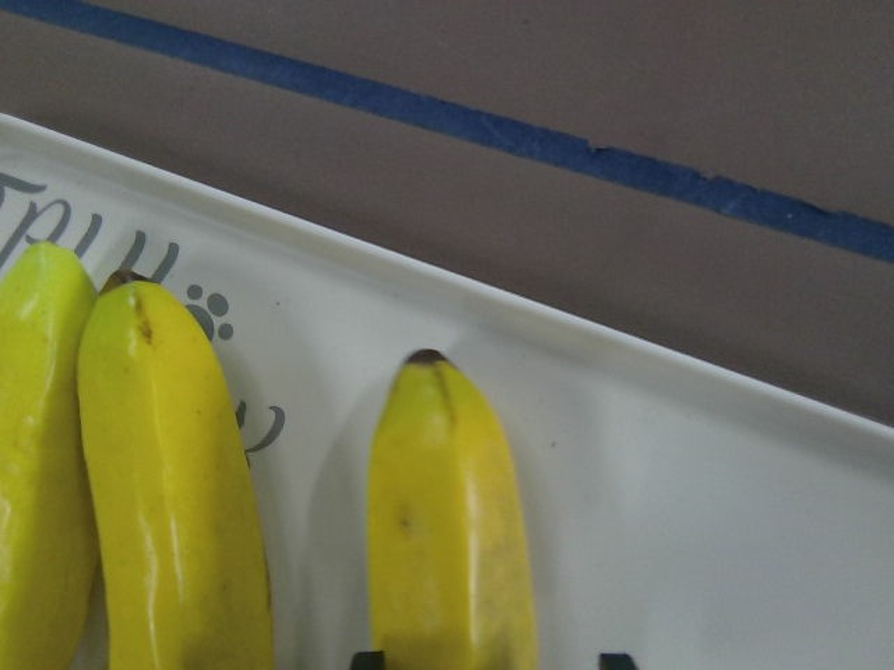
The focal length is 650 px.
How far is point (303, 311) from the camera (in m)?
0.20
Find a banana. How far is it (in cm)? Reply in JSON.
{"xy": [451, 593], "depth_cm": 14.4}
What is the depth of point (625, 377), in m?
0.18
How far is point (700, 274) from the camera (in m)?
0.18
